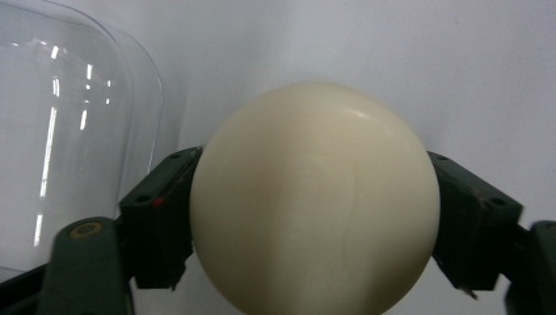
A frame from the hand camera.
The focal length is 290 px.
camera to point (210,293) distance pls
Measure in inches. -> 4.4in
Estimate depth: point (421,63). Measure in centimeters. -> 9.8cm
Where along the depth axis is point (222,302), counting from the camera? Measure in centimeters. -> 11.3cm
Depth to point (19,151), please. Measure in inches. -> 4.1in
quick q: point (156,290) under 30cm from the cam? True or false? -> true
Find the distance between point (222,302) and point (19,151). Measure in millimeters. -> 95mm
